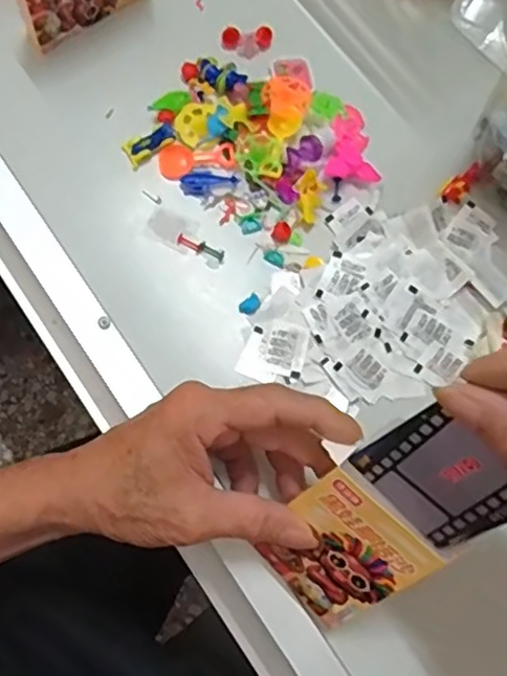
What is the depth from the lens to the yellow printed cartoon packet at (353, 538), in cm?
33.8
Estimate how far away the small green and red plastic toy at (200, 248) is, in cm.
41.8
